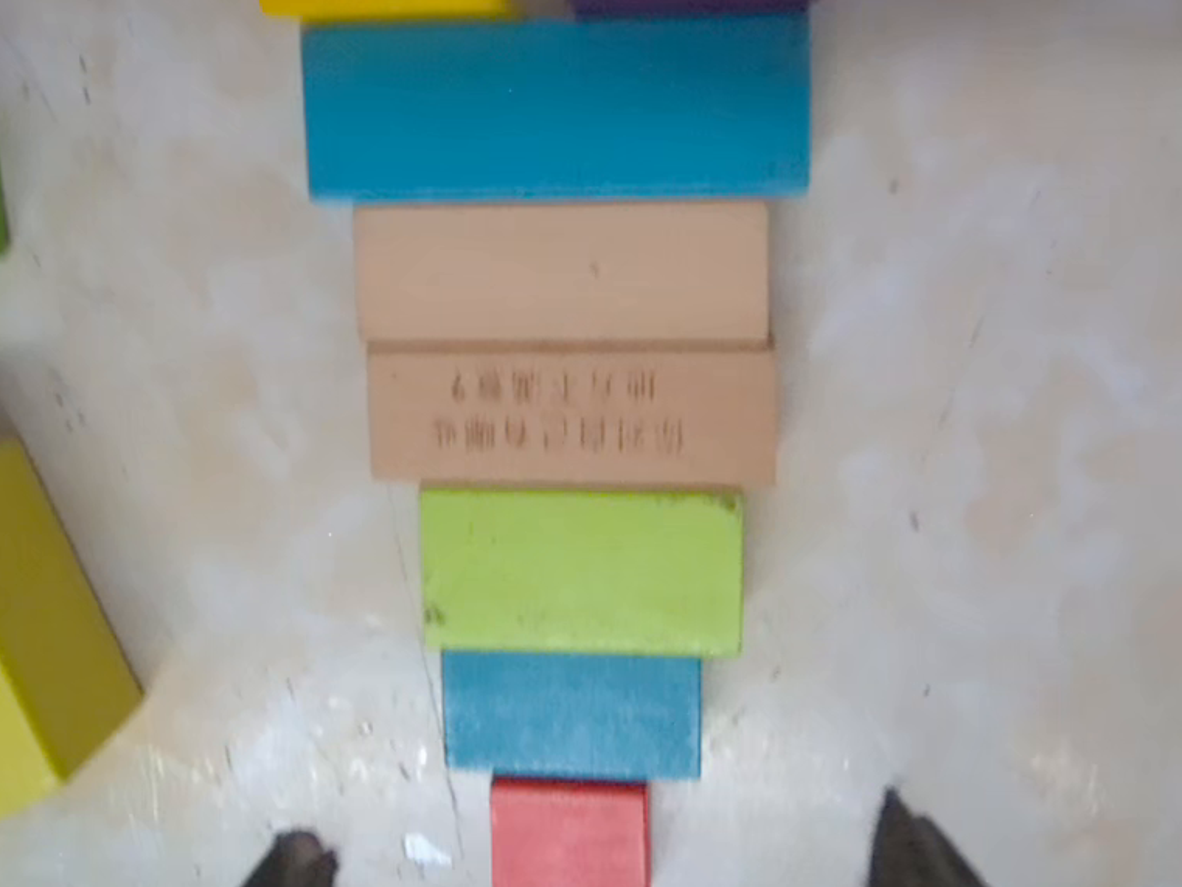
Distance between the green block at pixel (550, 572) and the blue block at pixel (499, 106) please
[inches] Roughly is fine. Digits only.
3
Find the bigger object: the green block at pixel (550, 572) or the blue block at pixel (499, 106).
blue block
Before I do anything, I need to know how wide the green block at pixel (550, 572) is. [inches] Roughly is fine. Digits only.
1
depth from camera for the blue block at pixel (499, 106)
[inches] Roughly is fine. Digits only.
7
